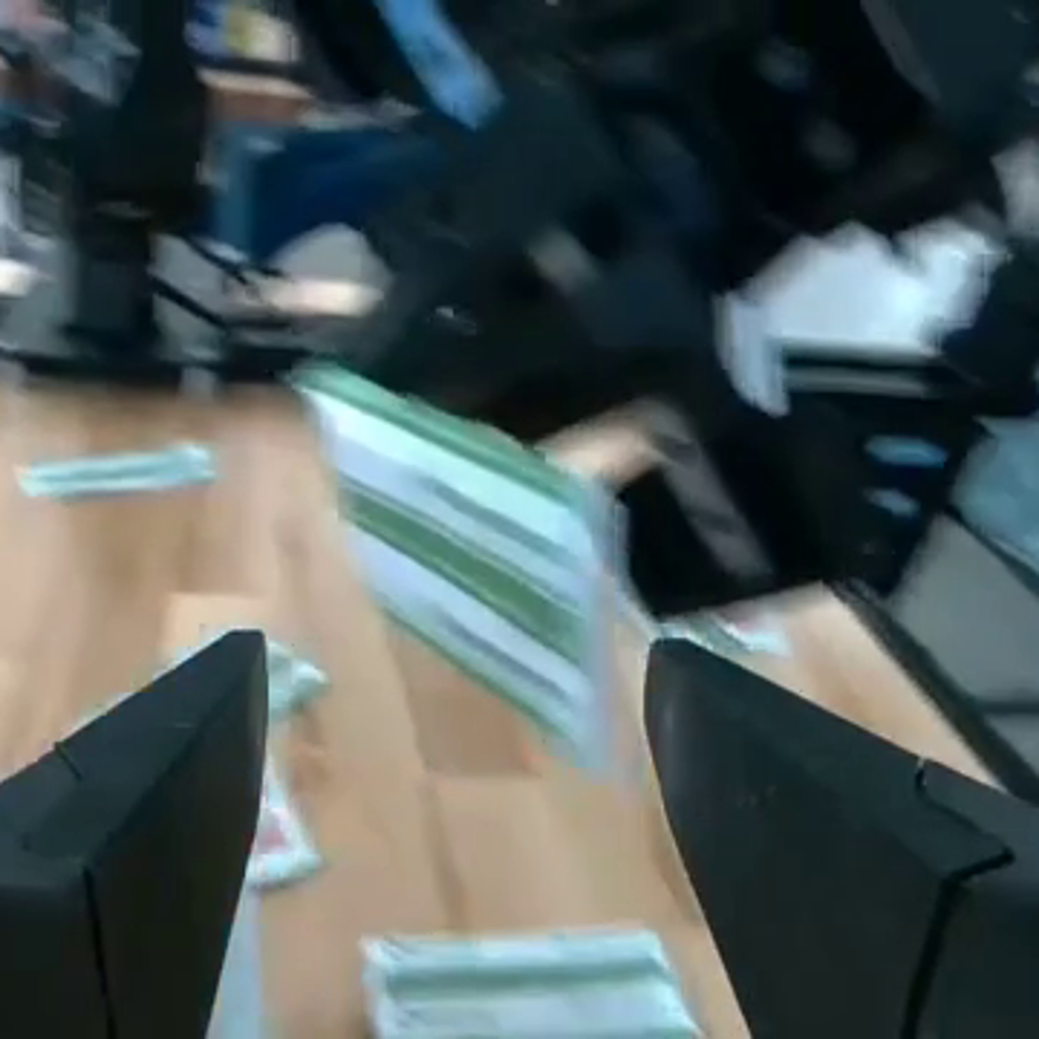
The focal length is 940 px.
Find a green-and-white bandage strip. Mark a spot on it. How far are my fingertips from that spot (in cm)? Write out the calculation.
Where the fingertips would meet: pixel (478, 692), depth ≈ 11.0 cm
Green-and-white bandage strip: pixel (572, 982), depth ≈ 27.4 cm
Forward = object depth - fingertip depth = 27.4 - 11.0 = 16.4 cm
Right of the fingertips ≈ 4.3 cm
Down from the fingertips ≈ 11.5 cm
Distance = sqrt(forward^2 + right^2 + down^2) = sqrt(16.4^2 + 4.3^2 + 11.5^2) = 20.5 cm
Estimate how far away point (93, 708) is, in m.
0.34
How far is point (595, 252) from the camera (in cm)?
18.5
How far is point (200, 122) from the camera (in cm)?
49.0
